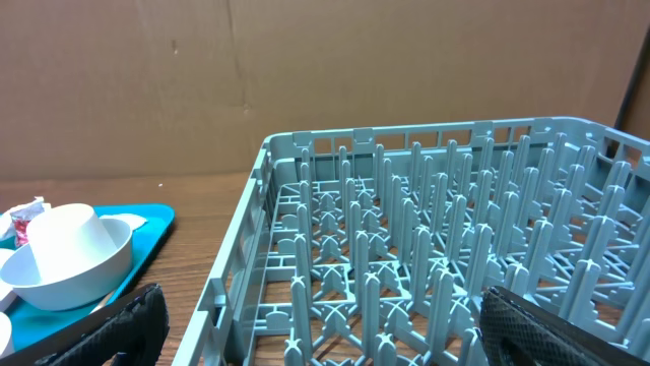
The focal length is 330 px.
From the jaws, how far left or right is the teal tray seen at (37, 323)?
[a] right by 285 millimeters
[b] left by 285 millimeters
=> b
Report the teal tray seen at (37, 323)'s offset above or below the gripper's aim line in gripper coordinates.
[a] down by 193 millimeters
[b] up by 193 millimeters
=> a
